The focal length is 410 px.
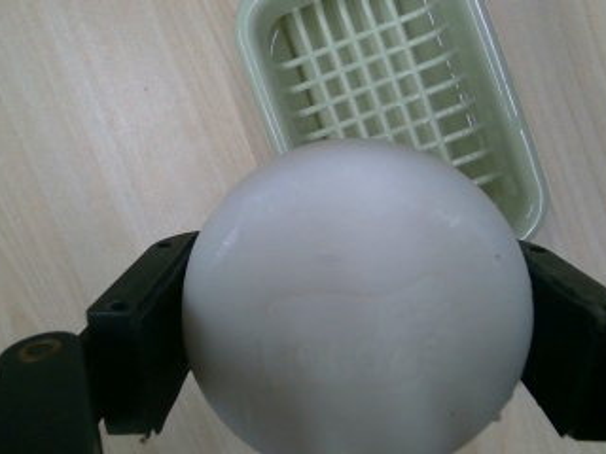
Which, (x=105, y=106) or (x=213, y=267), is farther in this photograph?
(x=105, y=106)

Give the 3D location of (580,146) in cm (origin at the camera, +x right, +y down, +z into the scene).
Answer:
(11.6, -3.4, 17.0)

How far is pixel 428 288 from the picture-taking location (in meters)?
0.066

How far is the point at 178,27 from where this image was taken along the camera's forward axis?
0.587 ft

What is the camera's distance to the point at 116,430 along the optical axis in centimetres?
6.9

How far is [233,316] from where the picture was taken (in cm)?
7.0

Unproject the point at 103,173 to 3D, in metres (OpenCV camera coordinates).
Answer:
(-0.090, -0.024, 0.186)

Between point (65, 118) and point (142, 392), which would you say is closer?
point (142, 392)

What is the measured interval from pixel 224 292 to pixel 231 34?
5.68 inches

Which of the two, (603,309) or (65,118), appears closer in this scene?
(603,309)

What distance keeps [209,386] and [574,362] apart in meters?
0.064

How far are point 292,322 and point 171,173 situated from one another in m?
0.135

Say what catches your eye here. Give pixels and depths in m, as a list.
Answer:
- white ball [356,297]: 0.065 m

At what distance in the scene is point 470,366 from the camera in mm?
68

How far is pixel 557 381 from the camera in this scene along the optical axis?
7.3cm

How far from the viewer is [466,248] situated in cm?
6.7

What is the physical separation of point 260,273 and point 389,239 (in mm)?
22

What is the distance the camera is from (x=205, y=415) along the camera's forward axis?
0.190 meters
